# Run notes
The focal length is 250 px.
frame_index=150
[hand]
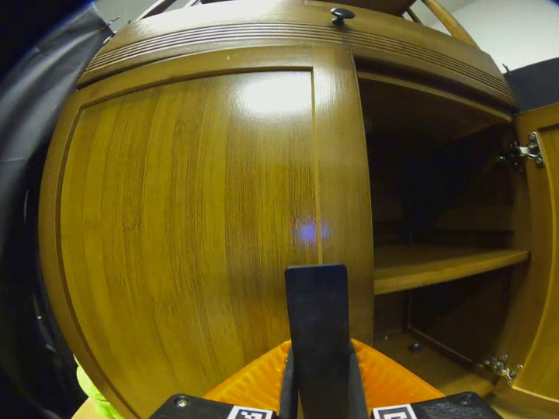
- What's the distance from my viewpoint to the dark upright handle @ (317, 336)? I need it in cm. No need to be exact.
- ~11 centimeters
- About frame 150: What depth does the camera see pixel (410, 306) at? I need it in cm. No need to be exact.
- ~52 centimeters
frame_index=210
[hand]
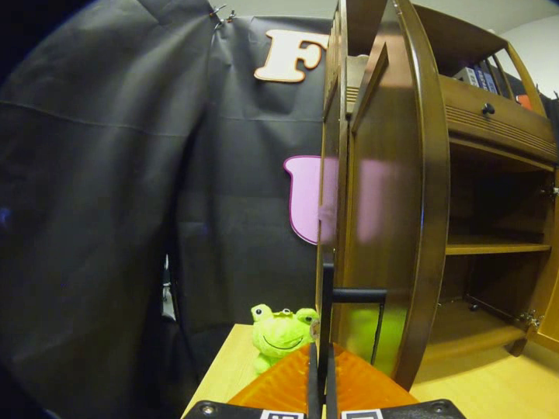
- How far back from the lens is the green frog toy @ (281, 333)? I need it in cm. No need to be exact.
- ~42 centimeters
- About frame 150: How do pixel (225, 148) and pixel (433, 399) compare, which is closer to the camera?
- pixel (433, 399)
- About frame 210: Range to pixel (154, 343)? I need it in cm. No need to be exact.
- ~51 centimeters
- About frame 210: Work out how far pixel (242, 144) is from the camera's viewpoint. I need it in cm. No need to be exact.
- ~73 centimeters
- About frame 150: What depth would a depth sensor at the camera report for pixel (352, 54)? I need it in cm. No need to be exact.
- ~17 centimeters
